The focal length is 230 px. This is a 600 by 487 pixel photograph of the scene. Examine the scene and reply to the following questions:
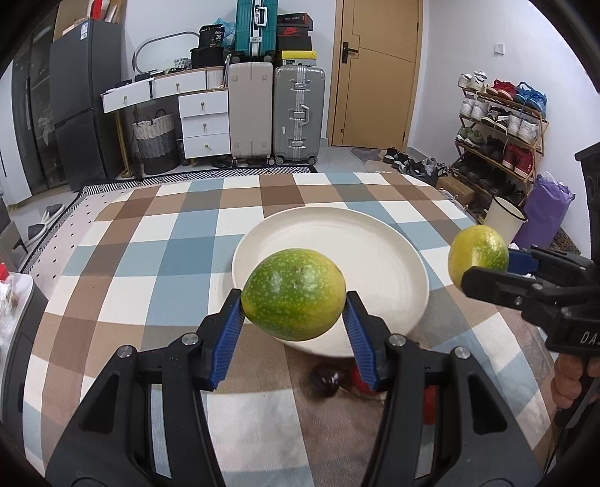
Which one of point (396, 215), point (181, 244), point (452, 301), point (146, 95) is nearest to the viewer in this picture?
point (452, 301)

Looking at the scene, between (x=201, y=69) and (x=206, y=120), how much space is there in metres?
0.372

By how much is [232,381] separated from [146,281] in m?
0.146

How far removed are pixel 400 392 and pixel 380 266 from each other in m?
0.208

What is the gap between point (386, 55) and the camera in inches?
61.41

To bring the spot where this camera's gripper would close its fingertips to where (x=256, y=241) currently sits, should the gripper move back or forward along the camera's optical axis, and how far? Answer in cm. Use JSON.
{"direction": "forward", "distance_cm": 12.0}

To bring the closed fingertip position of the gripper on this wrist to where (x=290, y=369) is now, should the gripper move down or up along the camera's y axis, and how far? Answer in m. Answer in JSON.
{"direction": "down", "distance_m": 0.071}

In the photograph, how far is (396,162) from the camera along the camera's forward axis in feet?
5.737

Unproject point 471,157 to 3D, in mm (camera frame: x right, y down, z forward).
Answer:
(1347, -577, 1285)

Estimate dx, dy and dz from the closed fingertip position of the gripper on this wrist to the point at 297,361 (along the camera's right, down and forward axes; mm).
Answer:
(3, 67, 34)

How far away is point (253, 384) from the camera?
145 mm

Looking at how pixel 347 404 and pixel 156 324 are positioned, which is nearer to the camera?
pixel 347 404

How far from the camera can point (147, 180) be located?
1.441m

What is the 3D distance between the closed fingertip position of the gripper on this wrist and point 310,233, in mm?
156

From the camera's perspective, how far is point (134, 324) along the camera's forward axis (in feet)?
0.557

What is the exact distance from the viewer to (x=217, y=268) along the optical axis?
0.239 meters

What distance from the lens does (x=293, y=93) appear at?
52.06 inches

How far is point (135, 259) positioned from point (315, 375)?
242mm

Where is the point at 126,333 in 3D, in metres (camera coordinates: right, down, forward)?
(-0.158, 0.094, 0.161)

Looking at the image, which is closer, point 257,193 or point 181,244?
point 181,244

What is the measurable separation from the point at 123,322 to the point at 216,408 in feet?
0.414

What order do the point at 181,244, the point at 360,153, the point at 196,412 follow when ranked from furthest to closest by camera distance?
1. the point at 360,153
2. the point at 181,244
3. the point at 196,412

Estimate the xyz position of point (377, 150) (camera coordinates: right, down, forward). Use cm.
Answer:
(84.8, -85.3, 213.3)

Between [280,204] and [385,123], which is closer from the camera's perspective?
[280,204]

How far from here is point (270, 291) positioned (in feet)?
0.314

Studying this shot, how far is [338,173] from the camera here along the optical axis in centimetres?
45.1

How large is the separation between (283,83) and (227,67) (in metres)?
0.393
